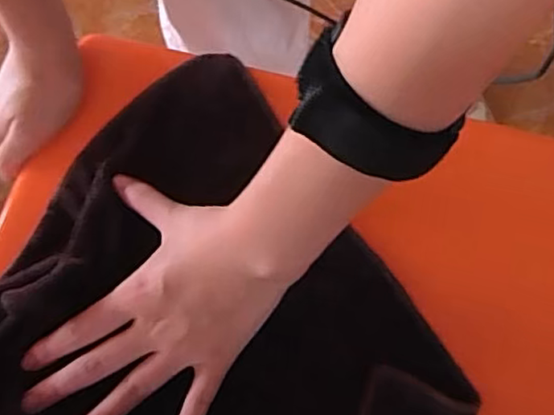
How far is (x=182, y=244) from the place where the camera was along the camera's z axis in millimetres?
313

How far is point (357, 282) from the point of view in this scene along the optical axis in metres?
0.34

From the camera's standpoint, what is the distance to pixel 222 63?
0.39 meters

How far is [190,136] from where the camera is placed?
0.38m

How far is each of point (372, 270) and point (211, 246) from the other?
9.9 cm

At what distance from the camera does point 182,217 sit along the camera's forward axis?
1.064ft

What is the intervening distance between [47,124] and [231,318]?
165 millimetres

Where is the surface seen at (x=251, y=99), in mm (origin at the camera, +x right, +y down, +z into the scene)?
(-16, -66, 381)

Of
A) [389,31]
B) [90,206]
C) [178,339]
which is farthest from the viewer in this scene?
[90,206]

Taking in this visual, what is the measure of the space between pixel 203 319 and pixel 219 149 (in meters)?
0.11

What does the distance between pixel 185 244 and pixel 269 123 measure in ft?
0.34

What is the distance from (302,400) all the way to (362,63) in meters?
0.19

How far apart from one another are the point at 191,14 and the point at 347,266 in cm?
37.3

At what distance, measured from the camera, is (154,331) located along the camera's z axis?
0.31 meters

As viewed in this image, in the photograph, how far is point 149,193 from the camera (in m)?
0.35

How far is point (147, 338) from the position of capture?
12.39 inches

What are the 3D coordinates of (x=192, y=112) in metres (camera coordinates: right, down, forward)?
(-0.053, -0.058, 0.381)

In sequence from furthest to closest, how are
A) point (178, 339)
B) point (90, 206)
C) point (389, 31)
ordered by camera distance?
point (90, 206) → point (178, 339) → point (389, 31)

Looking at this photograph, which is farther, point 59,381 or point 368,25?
point 59,381

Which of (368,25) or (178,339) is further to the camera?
(178,339)

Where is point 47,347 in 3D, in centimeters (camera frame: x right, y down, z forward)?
(-12.1, 7.4, 32.2)

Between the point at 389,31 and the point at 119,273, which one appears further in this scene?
the point at 119,273

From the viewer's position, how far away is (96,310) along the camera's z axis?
12.54 inches
